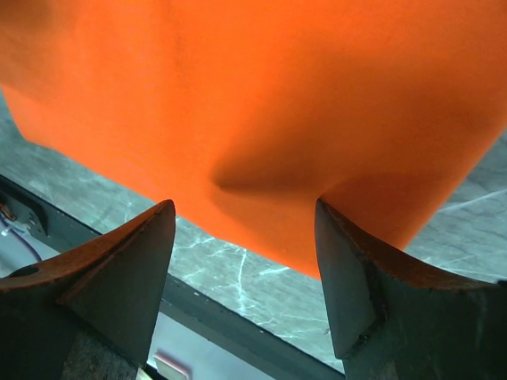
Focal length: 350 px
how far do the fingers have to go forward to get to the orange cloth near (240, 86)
2.8 cm
